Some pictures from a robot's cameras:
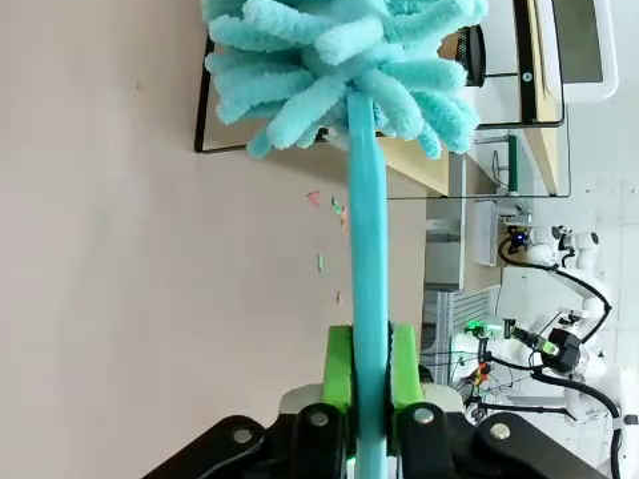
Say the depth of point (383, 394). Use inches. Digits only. 4.9
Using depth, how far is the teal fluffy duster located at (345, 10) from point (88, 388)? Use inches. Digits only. 15.5
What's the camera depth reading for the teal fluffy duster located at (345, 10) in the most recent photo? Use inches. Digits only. 4.5
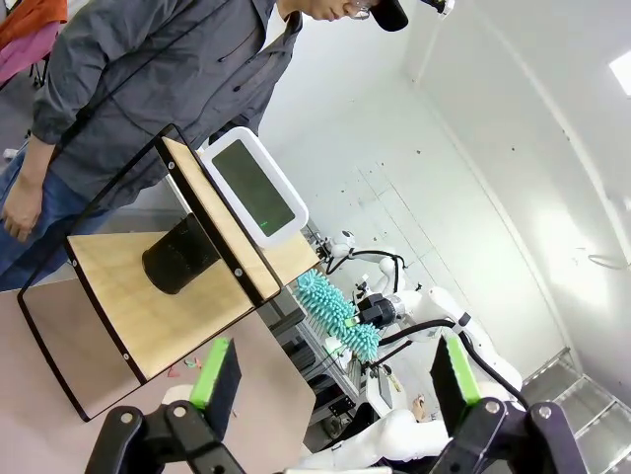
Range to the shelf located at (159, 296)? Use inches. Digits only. 18.7
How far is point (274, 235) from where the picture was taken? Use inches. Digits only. 15.8
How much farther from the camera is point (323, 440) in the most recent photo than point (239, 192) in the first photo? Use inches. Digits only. 87.8
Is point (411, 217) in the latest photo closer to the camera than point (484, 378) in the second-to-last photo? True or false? False.
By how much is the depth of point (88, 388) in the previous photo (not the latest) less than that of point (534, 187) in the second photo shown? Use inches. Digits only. 84.4
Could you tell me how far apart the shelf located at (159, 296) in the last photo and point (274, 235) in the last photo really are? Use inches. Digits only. 8.3
